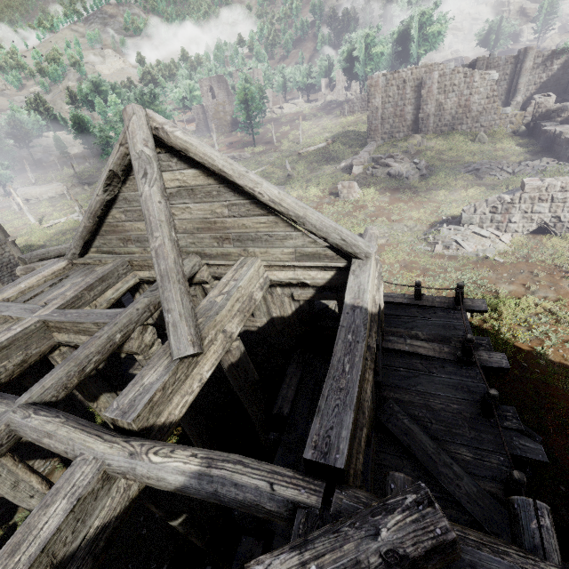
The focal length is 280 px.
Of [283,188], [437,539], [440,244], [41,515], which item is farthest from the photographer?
[283,188]

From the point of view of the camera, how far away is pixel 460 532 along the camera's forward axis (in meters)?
2.23

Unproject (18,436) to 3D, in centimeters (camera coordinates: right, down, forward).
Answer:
(-347, 199, 371)

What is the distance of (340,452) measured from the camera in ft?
8.79

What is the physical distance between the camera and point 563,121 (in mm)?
25266

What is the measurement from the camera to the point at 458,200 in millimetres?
18359

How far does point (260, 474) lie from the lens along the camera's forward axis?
2529 millimetres

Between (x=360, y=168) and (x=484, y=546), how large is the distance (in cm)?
2451

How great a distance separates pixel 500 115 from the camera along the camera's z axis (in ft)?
87.1

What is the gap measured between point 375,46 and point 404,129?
3128cm

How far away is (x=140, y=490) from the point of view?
3393mm

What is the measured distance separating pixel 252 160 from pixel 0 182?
51709 millimetres

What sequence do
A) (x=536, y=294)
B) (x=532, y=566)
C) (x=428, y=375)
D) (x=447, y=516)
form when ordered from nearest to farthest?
1. (x=532, y=566)
2. (x=447, y=516)
3. (x=428, y=375)
4. (x=536, y=294)

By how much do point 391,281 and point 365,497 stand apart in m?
11.9

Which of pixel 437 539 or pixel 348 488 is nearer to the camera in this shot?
pixel 437 539

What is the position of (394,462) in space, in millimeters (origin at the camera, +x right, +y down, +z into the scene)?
(2052, 3331, 5316)

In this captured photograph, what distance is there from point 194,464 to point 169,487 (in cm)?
38

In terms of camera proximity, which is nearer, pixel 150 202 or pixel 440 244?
pixel 150 202

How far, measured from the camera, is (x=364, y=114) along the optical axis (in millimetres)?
47719

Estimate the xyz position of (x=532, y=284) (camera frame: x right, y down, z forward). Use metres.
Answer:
(9.60, 0.02, 10.99)

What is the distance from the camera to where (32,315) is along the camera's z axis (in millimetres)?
6012

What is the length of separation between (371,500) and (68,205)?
171 feet

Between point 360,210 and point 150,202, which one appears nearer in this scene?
point 150,202
